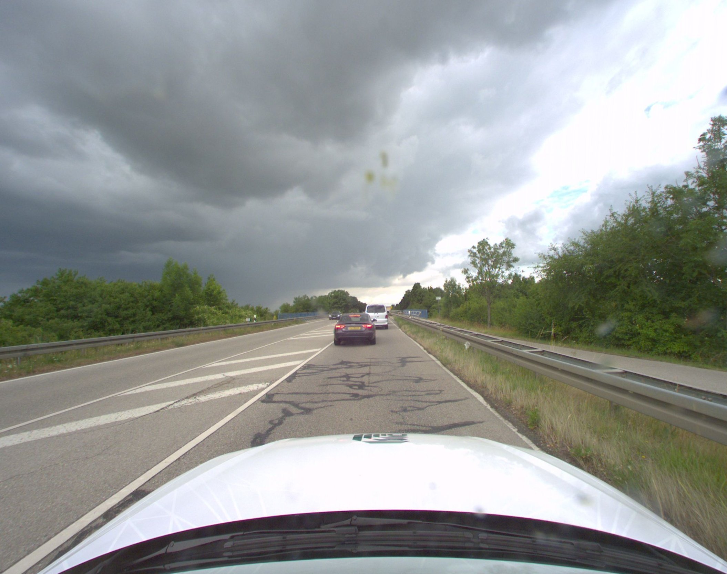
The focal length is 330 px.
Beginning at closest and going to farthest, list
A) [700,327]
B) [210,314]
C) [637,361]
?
[637,361] < [700,327] < [210,314]

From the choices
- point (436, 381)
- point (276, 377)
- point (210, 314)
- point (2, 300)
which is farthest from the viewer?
point (210, 314)

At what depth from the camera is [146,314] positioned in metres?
20.4

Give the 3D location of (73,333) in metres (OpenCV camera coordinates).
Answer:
(-15.52, 2.52, 18.43)

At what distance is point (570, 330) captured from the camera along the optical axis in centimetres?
1428

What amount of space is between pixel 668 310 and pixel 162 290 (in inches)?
1055

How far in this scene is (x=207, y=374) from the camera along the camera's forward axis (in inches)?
331

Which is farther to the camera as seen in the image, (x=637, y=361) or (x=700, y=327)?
(x=700, y=327)

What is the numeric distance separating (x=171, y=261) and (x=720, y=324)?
26870mm

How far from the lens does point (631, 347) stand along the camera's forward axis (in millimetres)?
10694

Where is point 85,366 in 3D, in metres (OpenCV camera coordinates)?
(-8.47, 2.42, 10.41)

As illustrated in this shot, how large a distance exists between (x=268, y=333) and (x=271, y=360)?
14.1m

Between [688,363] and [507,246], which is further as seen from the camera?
[507,246]

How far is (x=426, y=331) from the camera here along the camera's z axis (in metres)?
18.3

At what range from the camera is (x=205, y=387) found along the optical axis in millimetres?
6887

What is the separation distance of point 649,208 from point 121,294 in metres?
25.4

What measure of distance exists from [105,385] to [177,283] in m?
17.1

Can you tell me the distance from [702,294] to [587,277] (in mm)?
4399

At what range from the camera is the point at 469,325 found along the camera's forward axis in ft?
87.1

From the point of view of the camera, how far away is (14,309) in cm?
1804

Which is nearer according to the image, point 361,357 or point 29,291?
point 361,357

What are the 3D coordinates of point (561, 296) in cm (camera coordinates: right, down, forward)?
(839, 42, 1381)

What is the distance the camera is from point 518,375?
6015 millimetres
